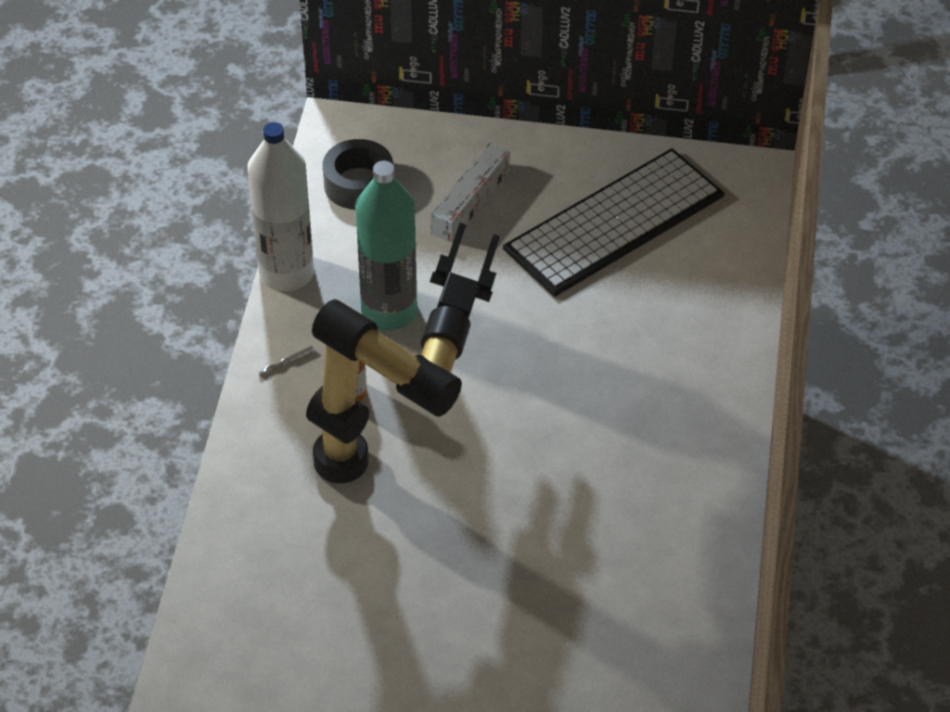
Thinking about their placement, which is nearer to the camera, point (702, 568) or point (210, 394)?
point (702, 568)

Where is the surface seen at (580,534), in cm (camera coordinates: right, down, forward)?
(15.1, 25.6, 313.5)

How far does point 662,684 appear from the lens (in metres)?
2.976

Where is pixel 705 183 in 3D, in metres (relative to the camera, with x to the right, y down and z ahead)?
(0.376, -0.282, 3.562)

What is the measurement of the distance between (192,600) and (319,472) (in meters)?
0.273

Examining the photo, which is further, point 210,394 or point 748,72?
point 210,394

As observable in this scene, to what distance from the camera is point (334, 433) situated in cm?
310.1

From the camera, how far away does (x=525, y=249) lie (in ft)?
11.371

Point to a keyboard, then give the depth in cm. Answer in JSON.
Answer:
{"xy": [612, 222], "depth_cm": 350.5}

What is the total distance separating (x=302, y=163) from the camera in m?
3.273

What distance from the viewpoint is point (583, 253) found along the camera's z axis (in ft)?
11.356

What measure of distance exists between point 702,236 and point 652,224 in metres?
0.083

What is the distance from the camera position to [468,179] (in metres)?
3.525

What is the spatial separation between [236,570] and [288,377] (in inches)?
14.04

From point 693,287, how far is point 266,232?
67.5cm

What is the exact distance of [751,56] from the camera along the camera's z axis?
3.539 meters

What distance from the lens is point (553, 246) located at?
11.389 feet

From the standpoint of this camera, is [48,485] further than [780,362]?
Yes
